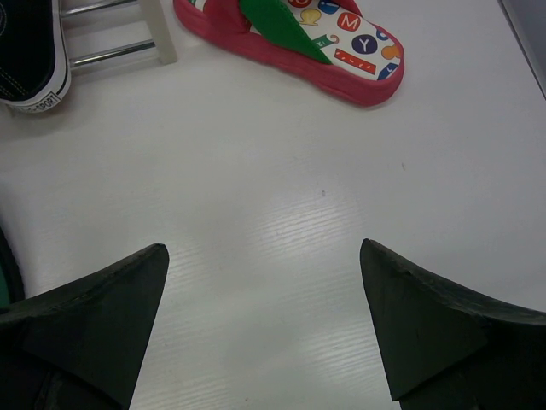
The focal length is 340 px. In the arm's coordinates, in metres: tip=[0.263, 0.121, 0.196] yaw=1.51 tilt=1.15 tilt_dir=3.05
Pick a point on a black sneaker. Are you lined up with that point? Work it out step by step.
Black sneaker: pixel (35, 70)
Going straight down, the gripper lands at: (260, 277)
Error right in the picture ≈ -0.184 m
Error up in the picture ≈ 0.161 m
Picture right, in the arm's axes = (cos(yaw), sin(yaw)) = (cos(1.51), sin(1.51)) = (0.061, 0.998)
Picture up, in the arm's axes = (-sin(yaw), cos(yaw)) = (-0.998, 0.061)
Move = error right × picture right + error up × picture up = -0.184 × (0.061, 0.998) + 0.161 × (-0.998, 0.061) = (-0.172, -0.174) m
New position = tip + move = (0.263, 0.121) + (-0.172, -0.174) = (0.091, -0.053) m
Distance to move = √((-0.172)² + (-0.174)²) = 0.245 m
Lined up (within 0.02 m)? 0.245 ≥ 0.02, so no
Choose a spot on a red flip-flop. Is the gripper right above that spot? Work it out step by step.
Red flip-flop: pixel (319, 40)
Going straight down, the gripper lands at: (260, 277)
Error right in the picture ≈ 0.058 m
Error up in the picture ≈ 0.226 m
Picture right, in the arm's axes = (cos(yaw), sin(yaw)) = (cos(1.51), sin(1.51)) = (0.061, 0.998)
Picture up, in the arm's axes = (-sin(yaw), cos(yaw)) = (-0.998, 0.061)
Move = error right × picture right + error up × picture up = 0.058 × (0.061, 0.998) + 0.226 × (-0.998, 0.061) = (-0.222, 0.072) m
New position = tip + move = (0.263, 0.121) + (-0.222, 0.072) = (0.041, 0.193) m
Distance to move = √((-0.222)² + 0.072²) = 0.233 m
Lined up (within 0.02 m)? 0.233 ≥ 0.02, so no
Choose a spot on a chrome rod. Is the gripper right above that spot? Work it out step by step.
Chrome rod: pixel (141, 46)
Going straight down, the gripper lands at: (260, 277)
Error right in the picture ≈ -0.121 m
Error up in the picture ≈ 0.227 m
Picture right, in the arm's axes = (cos(yaw), sin(yaw)) = (cos(1.51), sin(1.51)) = (0.061, 0.998)
Picture up, in the arm's axes = (-sin(yaw), cos(yaw)) = (-0.998, 0.061)
Move = error right × picture right + error up × picture up = -0.121 × (0.061, 0.998) + 0.227 × (-0.998, 0.061) = (-0.234, -0.107) m
New position = tip + move = (0.263, 0.121) + (-0.234, -0.107) = (0.029, 0.014) m
Distance to move = √((-0.234)² + (-0.107)²) = 0.257 m
Lined up (within 0.02 m)? 0.257 ≥ 0.02, so no
